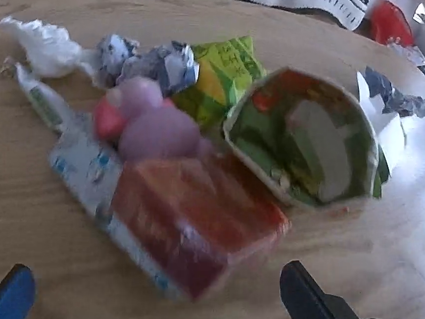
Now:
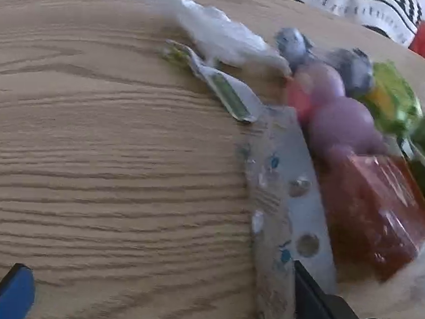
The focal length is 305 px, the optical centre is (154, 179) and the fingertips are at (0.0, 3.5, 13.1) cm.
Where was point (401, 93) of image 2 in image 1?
[242, 73]
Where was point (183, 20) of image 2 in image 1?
[24, 42]
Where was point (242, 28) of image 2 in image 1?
[56, 43]
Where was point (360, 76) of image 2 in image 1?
[177, 72]
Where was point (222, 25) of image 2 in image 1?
[43, 42]
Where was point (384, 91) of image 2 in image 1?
[213, 75]
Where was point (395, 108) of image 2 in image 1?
[226, 91]
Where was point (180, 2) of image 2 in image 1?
[18, 26]
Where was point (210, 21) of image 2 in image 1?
[36, 39]
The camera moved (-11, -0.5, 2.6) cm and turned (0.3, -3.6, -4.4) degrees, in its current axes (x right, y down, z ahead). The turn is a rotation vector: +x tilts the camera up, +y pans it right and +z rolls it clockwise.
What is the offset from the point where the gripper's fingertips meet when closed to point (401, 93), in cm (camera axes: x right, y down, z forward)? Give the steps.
In image 1: (242, 73)
Lens distortion: too large to triangulate
Depth ≈ 16.8 cm
Right of the camera ≈ 18.8 cm
Down from the camera ≈ -6.6 cm
From the fingertips = (right, down, depth) - fingertips = (18.8, -6.6, 16.8) - (0.0, 3.5, 13.1) = (18.8, -10.1, 3.7) cm
Would closing now pinch that exact spot? no
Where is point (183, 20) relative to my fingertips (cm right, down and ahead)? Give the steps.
In image 1: (24, 42)
Lens distortion: too large to triangulate
Depth ≈ 20.3 cm
Right of the camera ≈ 2.2 cm
Down from the camera ≈ -11.8 cm
From the fingertips = (right, down, depth) - fingertips = (2.2, -11.8, 20.3) - (0.0, 3.5, 13.1) = (2.2, -15.3, 7.2) cm
Would closing now pinch that exact spot? no
